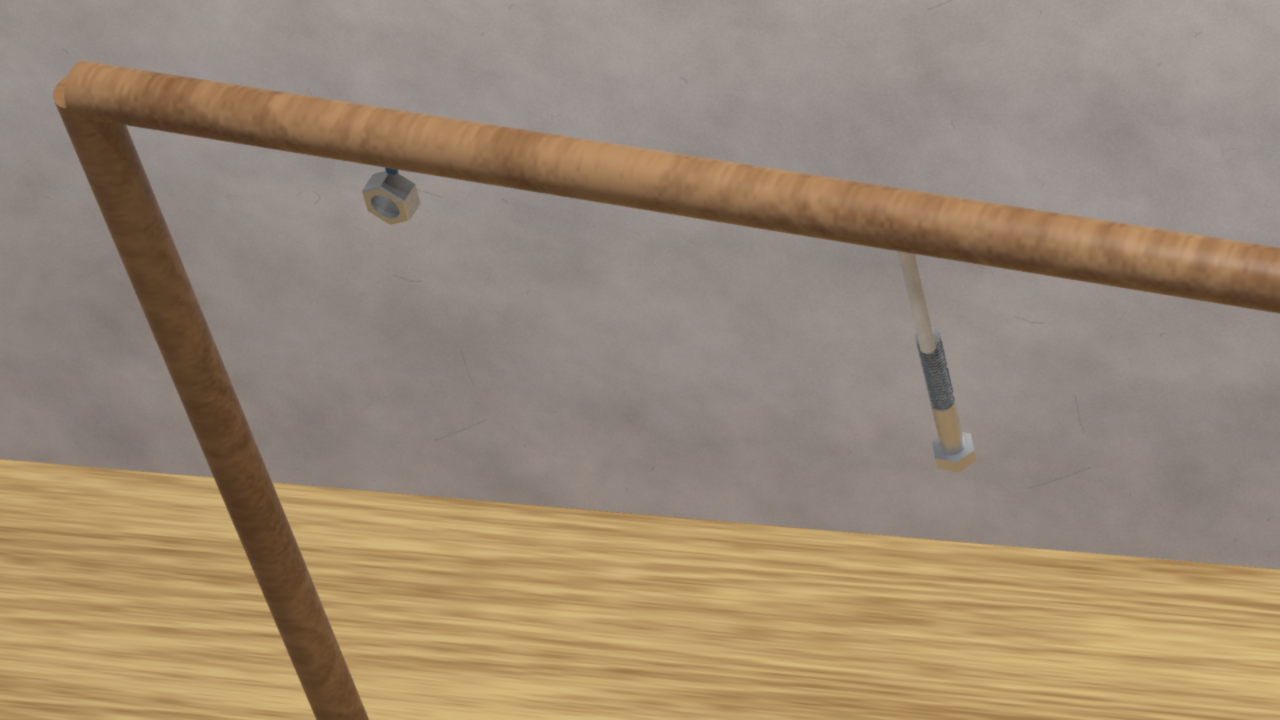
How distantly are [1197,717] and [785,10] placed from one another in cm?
30.0

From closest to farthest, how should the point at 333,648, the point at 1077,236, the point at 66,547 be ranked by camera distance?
the point at 1077,236 → the point at 333,648 → the point at 66,547

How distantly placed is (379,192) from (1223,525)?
2.360 ft

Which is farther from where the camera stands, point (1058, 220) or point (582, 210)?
point (582, 210)

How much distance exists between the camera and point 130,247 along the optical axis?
0.85 m

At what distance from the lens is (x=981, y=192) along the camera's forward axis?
4.496ft

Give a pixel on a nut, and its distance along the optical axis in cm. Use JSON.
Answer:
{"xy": [391, 197], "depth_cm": 79.9}

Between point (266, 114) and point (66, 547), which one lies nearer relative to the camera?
point (266, 114)

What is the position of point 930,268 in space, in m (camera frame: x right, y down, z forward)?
(0.100, -0.032, 1.406)

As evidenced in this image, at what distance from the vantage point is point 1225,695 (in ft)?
3.81

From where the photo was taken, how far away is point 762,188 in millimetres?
755

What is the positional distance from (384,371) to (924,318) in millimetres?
785

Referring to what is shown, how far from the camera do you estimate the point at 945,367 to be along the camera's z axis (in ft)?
2.55

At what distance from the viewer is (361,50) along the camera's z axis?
1.41m

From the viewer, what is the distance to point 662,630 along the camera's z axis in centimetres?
122.2

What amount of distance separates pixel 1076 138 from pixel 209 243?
0.35 m

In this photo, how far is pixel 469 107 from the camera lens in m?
1.41

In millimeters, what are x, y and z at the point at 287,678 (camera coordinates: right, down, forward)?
(-107, 97, 1240)
